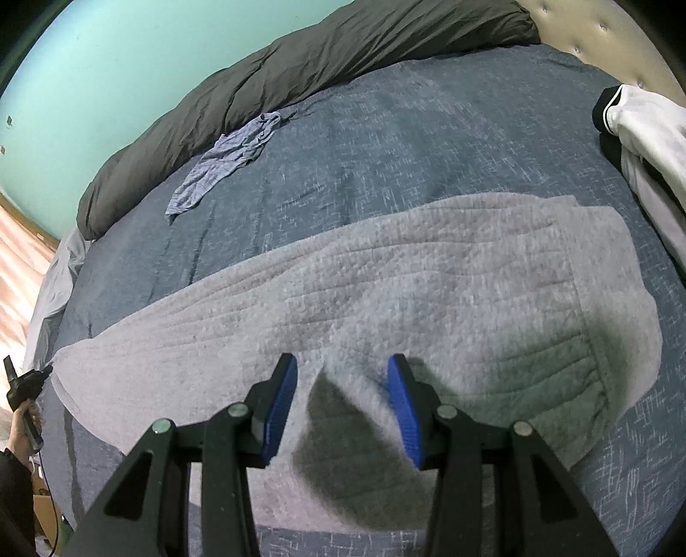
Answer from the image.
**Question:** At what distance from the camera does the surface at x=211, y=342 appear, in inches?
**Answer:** 8.3 in

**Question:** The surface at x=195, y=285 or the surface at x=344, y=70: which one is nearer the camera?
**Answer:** the surface at x=195, y=285

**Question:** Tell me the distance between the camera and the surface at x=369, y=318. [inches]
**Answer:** 5.9 in

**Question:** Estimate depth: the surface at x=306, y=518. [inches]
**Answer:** 4.0 in

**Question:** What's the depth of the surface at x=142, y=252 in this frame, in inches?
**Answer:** 17.7 in

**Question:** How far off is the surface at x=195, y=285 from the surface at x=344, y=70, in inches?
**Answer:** 22.4 in

